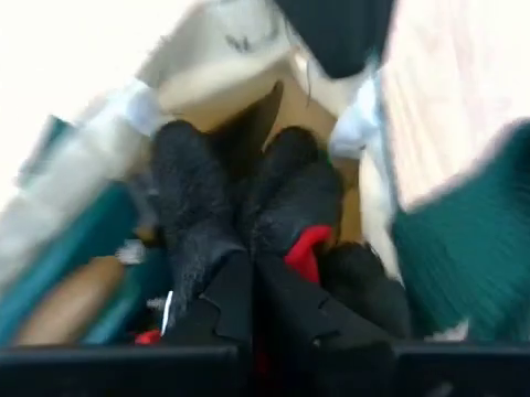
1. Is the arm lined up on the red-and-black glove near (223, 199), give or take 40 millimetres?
Yes
